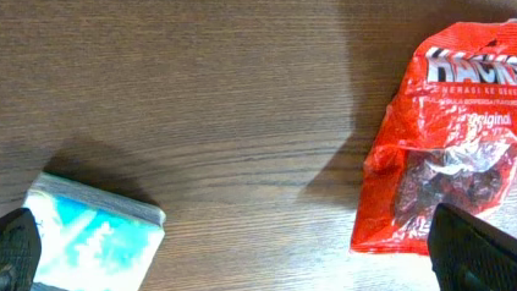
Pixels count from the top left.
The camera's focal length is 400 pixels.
**How far is the fingertip position from the red bag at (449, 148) (millimeters)? Digits only.**
187

